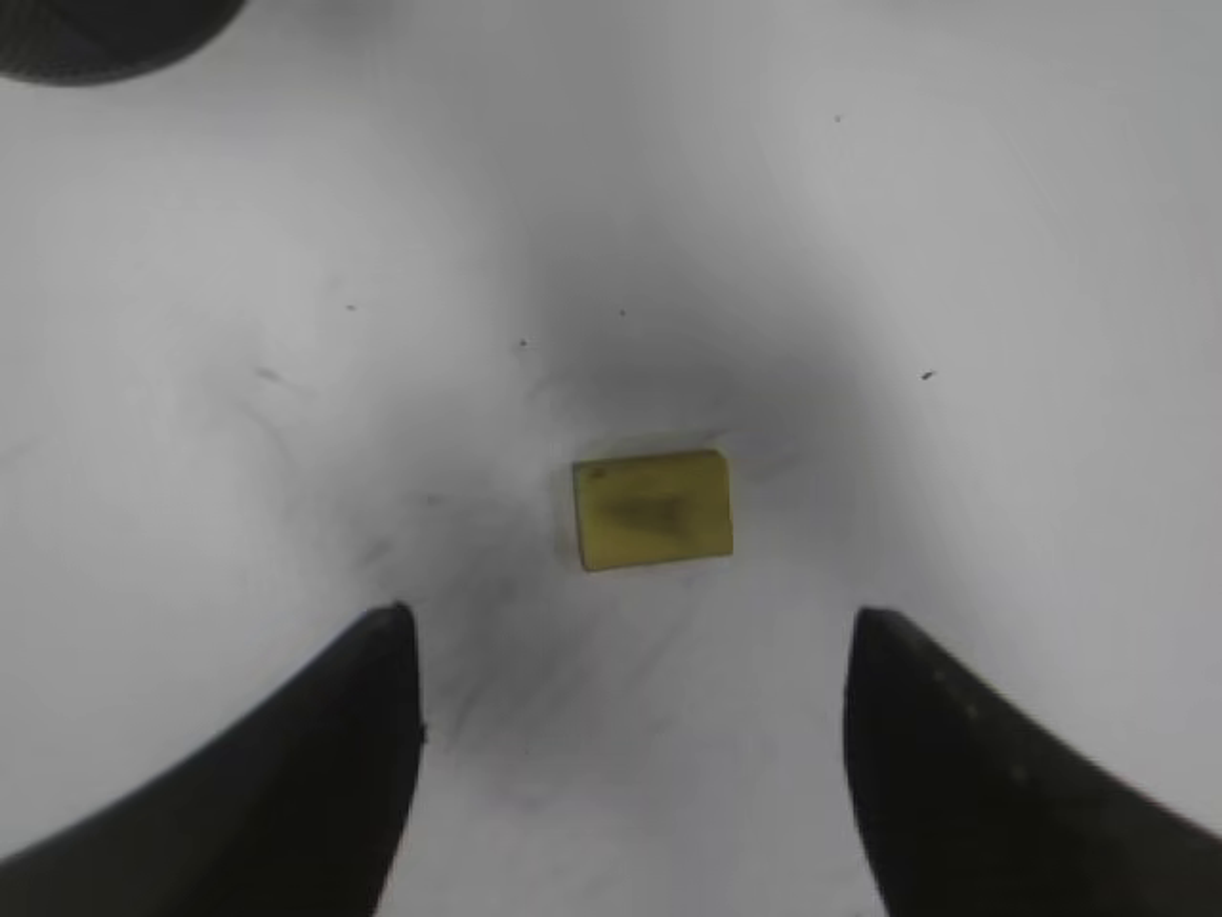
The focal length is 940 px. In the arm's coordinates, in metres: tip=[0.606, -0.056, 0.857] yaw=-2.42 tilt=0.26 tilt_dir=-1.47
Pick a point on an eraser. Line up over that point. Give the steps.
Eraser: at (653, 511)
Going straight down, the gripper lands at: (570, 523)
Offset right in the image ≈ 0.016 m
Offset up in the image ≈ 0.002 m
Image right, in the arm's axes = (cos(yaw), sin(yaw)) = (cos(-2.42), sin(-2.42)) = (-0.751, -0.661)
Image up, in the arm's axes = (-sin(yaw), cos(yaw)) = (0.661, -0.751)
Move = offset right × image right + offset up × image up = 0.016 × (-0.751, -0.661) + 0.002 × (0.661, -0.751) = (-0.011, -0.012) m
Target = tip + move = (0.606, -0.056) + (-0.011, -0.012) = (0.595, -0.068) m
Distance to move = √((-0.011)² + (-0.012)²) = 0.016 m
Lined up already (within 0.02 m)? 0.016 < 0.02, so yes
